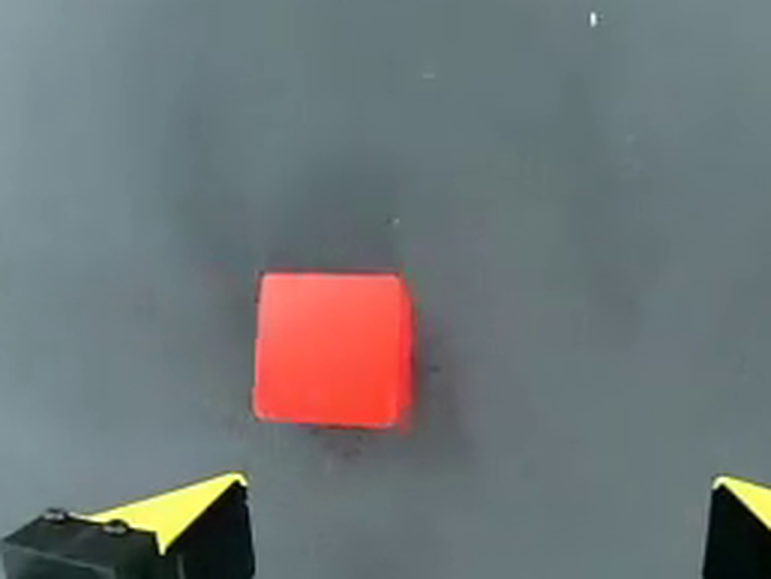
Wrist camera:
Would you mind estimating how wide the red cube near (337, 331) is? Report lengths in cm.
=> 3.2 cm
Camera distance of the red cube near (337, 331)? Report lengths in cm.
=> 12.3 cm
